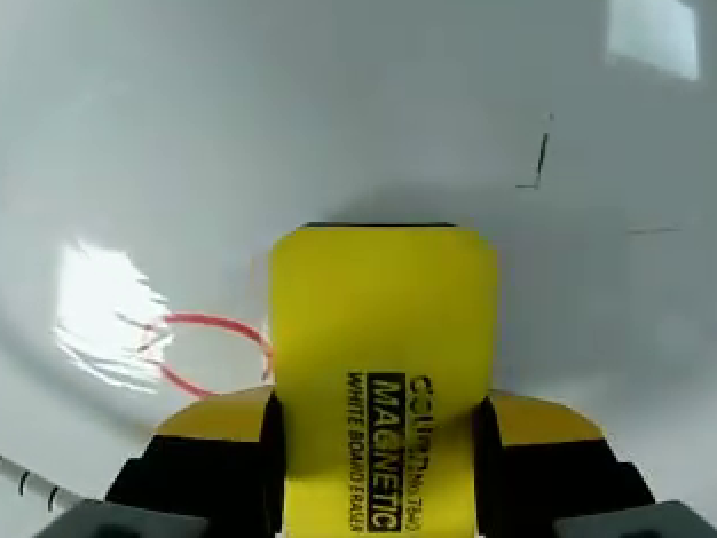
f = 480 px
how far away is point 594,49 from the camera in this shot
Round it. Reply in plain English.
The camera sees point 594,49 at a depth of 0.13 metres.
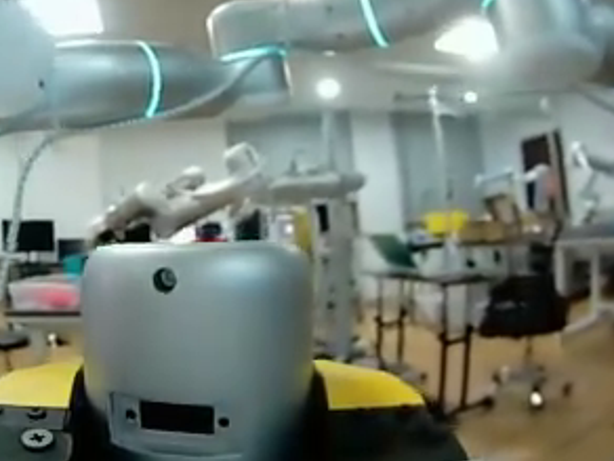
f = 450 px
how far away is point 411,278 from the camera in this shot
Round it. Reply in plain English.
The camera sees point 411,278 at a depth of 2.11 metres.
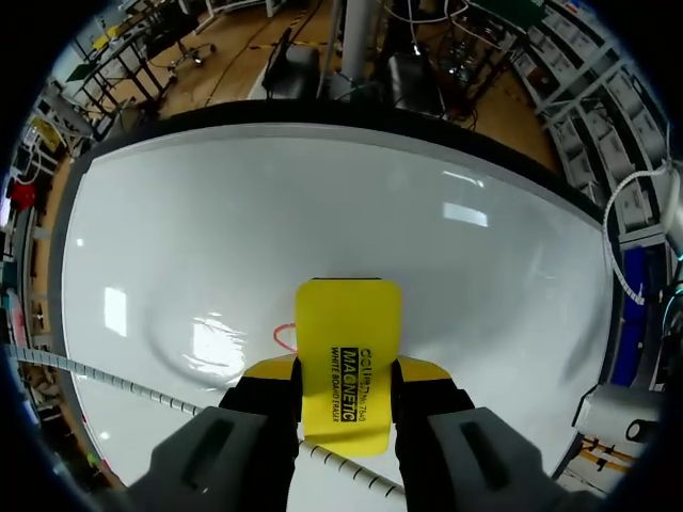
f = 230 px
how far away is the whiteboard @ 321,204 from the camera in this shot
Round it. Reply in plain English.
The camera sees the whiteboard @ 321,204 at a depth of 0.15 metres.
